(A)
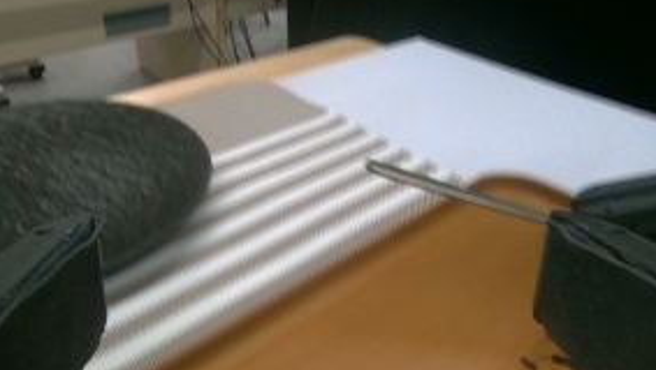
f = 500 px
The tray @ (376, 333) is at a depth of 23.7 cm.
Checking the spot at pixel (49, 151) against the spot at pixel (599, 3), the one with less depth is the spot at pixel (49, 151).
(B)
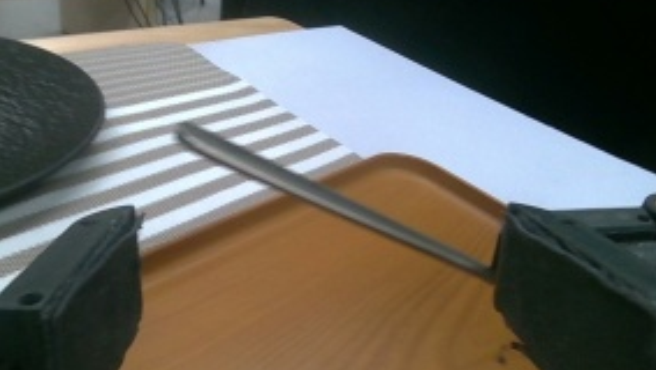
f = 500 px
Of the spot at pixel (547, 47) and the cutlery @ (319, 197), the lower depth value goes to the cutlery @ (319, 197).
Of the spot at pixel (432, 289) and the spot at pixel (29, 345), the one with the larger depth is the spot at pixel (432, 289).
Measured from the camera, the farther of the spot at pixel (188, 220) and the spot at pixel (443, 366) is the spot at pixel (188, 220).
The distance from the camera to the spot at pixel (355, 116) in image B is 42.4 cm.
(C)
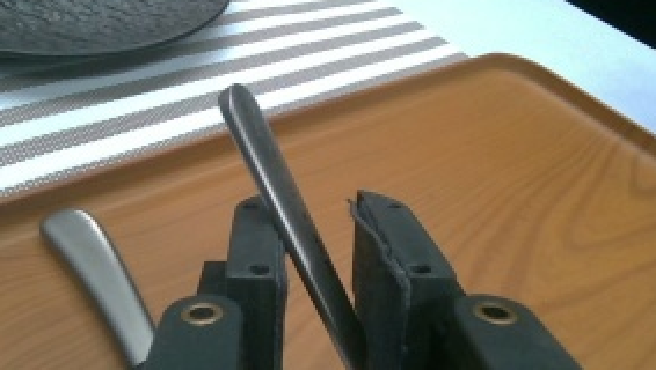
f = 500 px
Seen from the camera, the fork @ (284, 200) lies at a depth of 8.9 cm.
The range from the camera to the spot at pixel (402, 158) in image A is 38.7 cm.
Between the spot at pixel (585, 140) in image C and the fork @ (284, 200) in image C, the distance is 29.0 cm.
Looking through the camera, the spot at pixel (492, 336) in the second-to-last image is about 24.6 cm away.
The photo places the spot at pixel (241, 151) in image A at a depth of 37.2 cm.
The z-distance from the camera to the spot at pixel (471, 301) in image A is 26.4 cm.
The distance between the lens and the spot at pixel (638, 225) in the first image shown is 21.9 cm.
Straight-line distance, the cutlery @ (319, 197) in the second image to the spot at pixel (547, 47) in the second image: 99.3 cm.
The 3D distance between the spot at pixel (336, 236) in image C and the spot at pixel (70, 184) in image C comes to 10.2 cm.
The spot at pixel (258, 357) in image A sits 21.8 cm from the camera.
